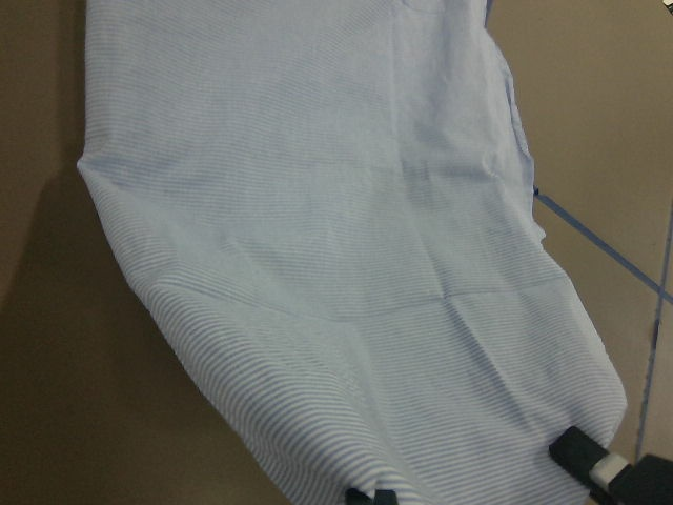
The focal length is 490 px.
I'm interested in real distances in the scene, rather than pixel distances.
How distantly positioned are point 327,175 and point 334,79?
2.80 inches

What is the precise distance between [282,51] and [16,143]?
6.57 inches

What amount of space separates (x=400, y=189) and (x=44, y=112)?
22.9 cm

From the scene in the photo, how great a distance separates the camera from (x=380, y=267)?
33.3cm

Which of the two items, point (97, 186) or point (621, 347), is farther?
point (621, 347)

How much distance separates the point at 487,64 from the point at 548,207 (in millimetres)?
163

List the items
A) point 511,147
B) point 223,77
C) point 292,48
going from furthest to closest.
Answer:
point 511,147
point 292,48
point 223,77

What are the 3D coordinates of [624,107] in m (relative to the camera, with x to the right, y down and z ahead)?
(0.356, -0.183, 0.604)

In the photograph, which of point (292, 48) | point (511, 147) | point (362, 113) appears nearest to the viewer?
point (292, 48)

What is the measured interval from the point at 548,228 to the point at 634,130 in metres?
0.233

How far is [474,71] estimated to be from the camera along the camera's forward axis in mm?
422

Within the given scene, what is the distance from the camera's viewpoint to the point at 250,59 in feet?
1.017

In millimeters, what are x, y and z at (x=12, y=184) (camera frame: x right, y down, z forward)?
(-170, -37, 255)

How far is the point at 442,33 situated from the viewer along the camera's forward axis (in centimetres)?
40.8

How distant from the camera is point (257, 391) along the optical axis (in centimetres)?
17.3

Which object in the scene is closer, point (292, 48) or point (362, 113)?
point (292, 48)

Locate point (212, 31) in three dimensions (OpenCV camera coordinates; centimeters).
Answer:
(-7.6, -13.8, 30.0)

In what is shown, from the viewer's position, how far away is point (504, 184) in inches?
16.29

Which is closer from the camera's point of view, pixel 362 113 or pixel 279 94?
pixel 279 94

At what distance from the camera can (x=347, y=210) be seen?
33.1 centimetres

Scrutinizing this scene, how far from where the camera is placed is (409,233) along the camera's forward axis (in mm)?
354

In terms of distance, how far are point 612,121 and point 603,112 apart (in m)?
0.021

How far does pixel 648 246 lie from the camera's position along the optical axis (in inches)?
23.99
